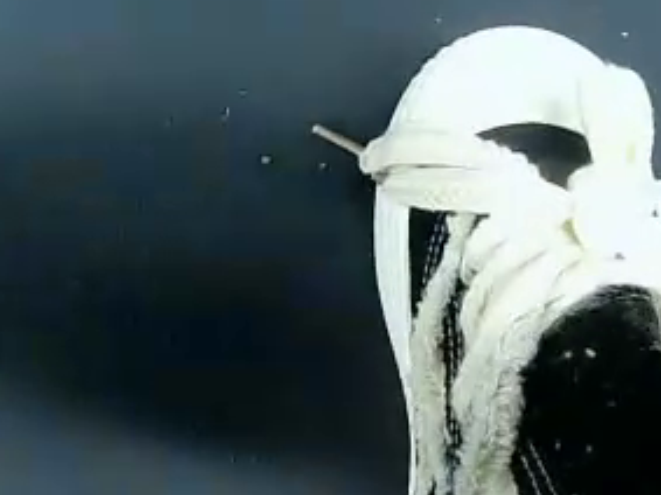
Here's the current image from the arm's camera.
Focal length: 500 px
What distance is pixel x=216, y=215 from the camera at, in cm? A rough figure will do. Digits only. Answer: 18
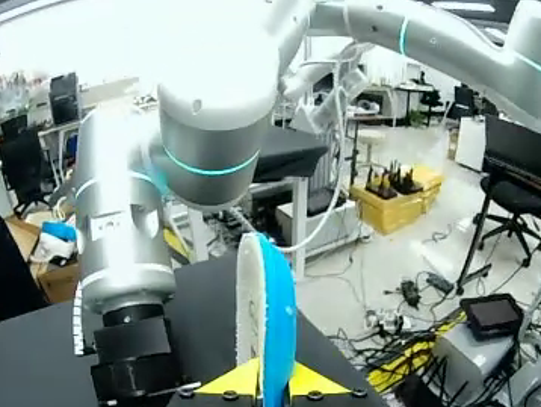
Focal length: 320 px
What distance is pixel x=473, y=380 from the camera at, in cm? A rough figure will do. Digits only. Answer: 77
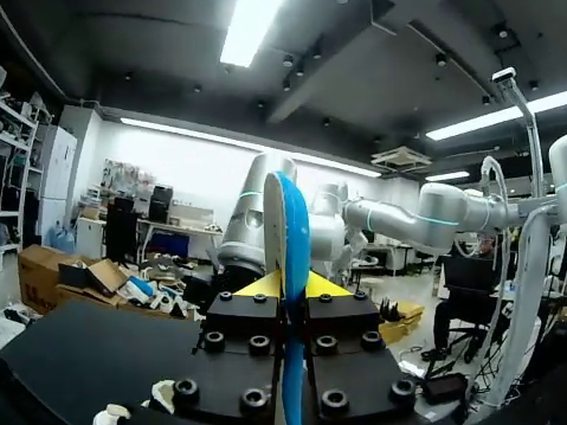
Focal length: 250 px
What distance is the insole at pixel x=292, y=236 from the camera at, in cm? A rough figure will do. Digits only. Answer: 10
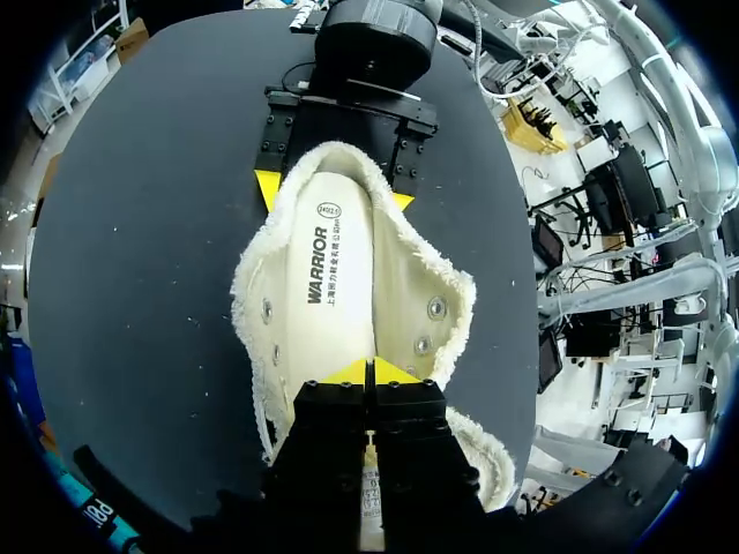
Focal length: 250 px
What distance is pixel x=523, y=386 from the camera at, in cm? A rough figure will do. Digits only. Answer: 23
